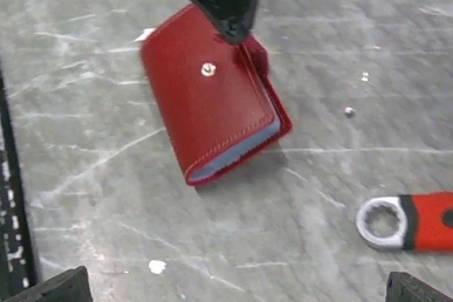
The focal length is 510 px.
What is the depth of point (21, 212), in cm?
33.9
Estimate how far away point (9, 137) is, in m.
0.359
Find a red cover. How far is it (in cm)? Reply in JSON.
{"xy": [225, 117], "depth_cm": 30.2}
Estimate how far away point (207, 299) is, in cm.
30.5
